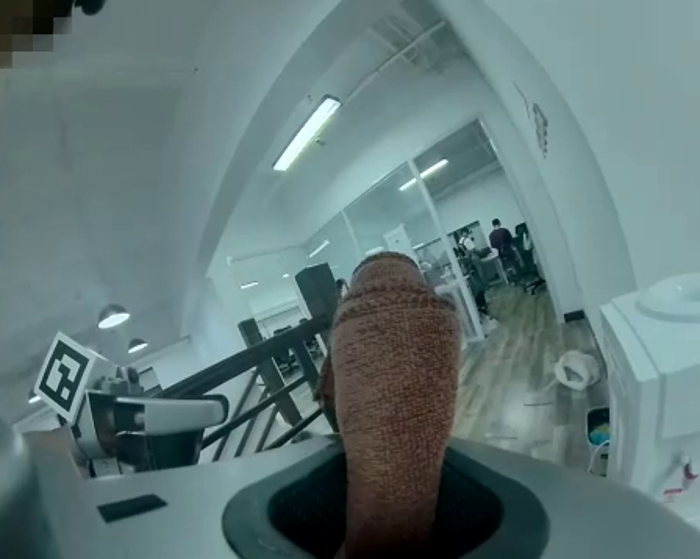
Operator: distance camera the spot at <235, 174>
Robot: Its depth is about 1565 millimeters.
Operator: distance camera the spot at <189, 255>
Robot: Its depth is about 2491 millimeters.
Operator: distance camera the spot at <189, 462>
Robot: Its depth is about 181 millimeters.
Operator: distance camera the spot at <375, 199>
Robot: Its depth is about 3141 millimeters.
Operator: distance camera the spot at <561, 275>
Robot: Its depth is about 1746 millimeters.
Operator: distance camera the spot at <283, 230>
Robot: Its depth is about 4202 millimeters.
